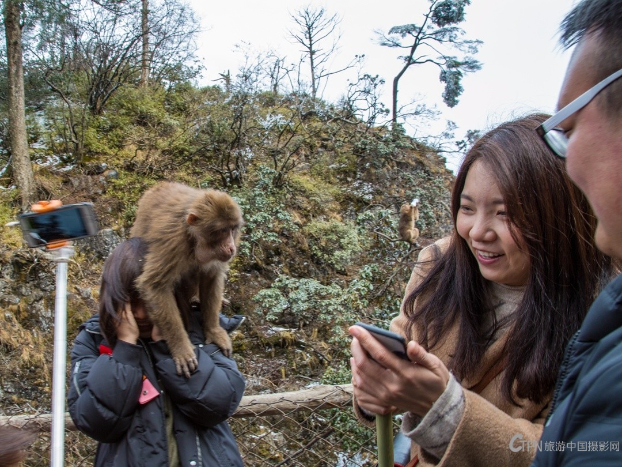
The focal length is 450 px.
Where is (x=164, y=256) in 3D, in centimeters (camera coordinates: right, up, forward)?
(-80, -13, 246)

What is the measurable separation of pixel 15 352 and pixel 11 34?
14.6 ft

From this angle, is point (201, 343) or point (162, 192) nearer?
point (201, 343)

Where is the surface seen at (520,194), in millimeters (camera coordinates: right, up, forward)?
(581, 108, 1246)

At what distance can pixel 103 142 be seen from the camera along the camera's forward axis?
25.3 ft

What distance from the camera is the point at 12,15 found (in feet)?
20.7

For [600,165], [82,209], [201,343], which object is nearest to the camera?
[600,165]

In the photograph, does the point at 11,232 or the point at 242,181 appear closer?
the point at 11,232

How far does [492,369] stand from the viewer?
126 centimetres

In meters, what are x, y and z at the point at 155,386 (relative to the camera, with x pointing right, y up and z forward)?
(-0.59, -0.58, 1.71)

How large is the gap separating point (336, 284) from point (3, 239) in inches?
170

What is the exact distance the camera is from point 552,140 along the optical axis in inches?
33.8

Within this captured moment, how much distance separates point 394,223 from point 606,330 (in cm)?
502

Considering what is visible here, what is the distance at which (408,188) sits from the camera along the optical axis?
6.80 metres

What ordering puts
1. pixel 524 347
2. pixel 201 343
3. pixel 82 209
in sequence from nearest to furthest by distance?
1. pixel 524 347
2. pixel 82 209
3. pixel 201 343

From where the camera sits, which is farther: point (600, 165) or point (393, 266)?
point (393, 266)

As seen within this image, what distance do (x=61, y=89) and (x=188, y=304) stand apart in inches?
275

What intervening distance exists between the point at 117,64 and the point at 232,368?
797cm

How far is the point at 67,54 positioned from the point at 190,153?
2691 millimetres

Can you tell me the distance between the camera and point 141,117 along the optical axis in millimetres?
8422

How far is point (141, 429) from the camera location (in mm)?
1638

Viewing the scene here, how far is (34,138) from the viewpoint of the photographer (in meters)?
7.57

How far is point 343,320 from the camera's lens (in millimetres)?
4879
